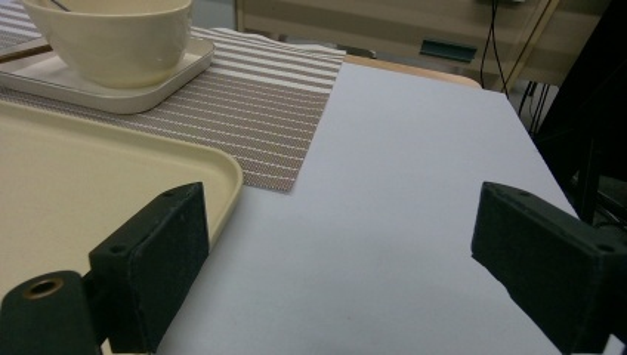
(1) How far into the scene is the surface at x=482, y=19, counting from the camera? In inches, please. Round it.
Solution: About 47 inches
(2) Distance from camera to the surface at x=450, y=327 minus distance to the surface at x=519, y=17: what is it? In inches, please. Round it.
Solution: About -40 inches
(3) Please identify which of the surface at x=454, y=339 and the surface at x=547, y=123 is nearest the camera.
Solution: The surface at x=454, y=339
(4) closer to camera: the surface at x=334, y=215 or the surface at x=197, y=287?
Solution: The surface at x=197, y=287
